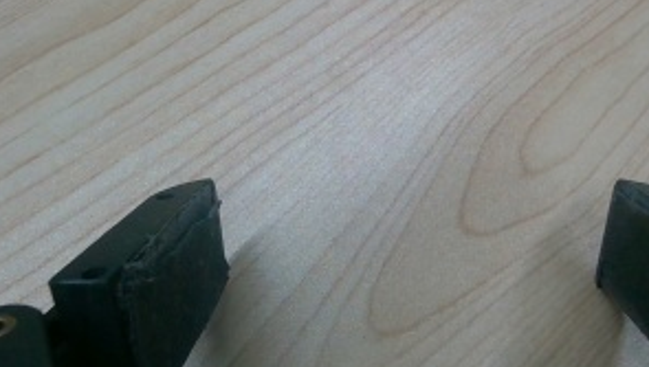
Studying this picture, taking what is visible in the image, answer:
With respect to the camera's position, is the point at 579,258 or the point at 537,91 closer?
the point at 579,258

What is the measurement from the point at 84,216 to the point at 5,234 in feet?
0.061

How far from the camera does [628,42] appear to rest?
0.444 ft

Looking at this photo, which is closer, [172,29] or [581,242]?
[581,242]

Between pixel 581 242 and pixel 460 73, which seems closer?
pixel 581 242

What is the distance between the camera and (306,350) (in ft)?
0.353

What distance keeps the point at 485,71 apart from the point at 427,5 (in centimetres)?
2.8

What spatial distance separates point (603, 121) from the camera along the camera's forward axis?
125 millimetres

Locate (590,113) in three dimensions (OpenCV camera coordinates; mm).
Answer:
(74, -20, 126)

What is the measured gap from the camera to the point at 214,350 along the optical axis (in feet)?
0.359

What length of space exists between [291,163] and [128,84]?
5.1 centimetres

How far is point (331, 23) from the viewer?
14.4 cm

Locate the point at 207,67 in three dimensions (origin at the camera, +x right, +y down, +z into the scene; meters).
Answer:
(-0.032, -0.032, 0.140)

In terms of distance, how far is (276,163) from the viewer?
12.6 cm

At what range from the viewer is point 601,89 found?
0.129 metres

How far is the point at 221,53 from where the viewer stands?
14.2 cm

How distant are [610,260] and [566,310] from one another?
0.062 feet

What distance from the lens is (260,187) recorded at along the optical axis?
0.407 ft

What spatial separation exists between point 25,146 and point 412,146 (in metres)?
0.100

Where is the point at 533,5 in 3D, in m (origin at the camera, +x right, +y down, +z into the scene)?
(0.063, -0.054, 0.142)
